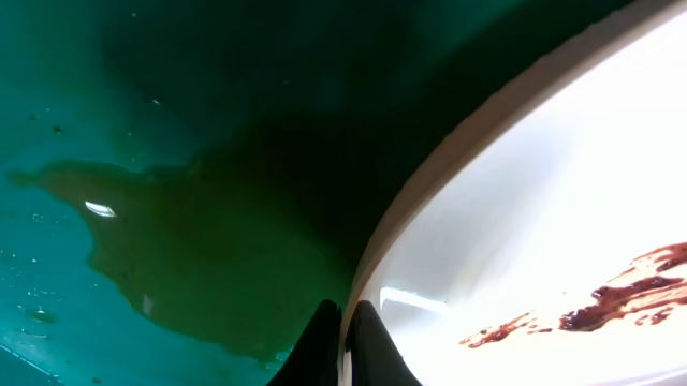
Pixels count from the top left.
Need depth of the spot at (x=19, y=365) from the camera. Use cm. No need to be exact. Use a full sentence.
The distance between the lens and the spot at (x=19, y=365) is 16 cm.
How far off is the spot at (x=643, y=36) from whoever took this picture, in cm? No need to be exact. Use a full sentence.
Seen from the camera, the spot at (x=643, y=36) lies at a depth of 7 cm.
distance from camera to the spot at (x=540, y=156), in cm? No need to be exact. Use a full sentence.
In camera coordinates, the spot at (x=540, y=156) has a depth of 9 cm.
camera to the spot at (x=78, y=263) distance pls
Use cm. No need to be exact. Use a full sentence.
In camera coordinates, the spot at (x=78, y=263) has a depth of 12 cm.
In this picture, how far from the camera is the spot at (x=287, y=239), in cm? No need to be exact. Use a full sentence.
The estimated depth of the spot at (x=287, y=239) from the camera is 11 cm.
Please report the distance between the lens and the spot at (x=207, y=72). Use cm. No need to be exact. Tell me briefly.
The depth at the spot at (x=207, y=72) is 8 cm.
